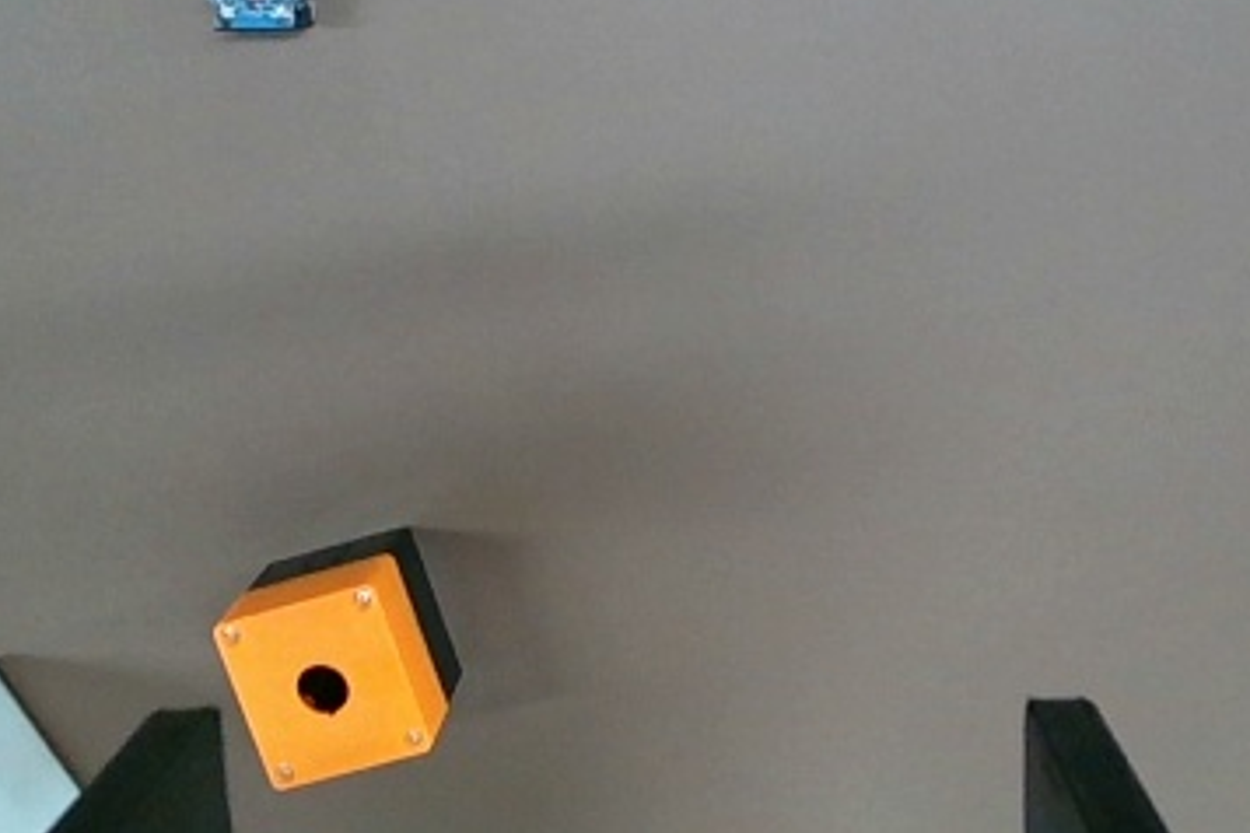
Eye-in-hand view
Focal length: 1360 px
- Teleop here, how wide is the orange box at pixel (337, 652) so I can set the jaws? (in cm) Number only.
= 9.2
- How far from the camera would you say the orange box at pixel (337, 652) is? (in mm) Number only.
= 557
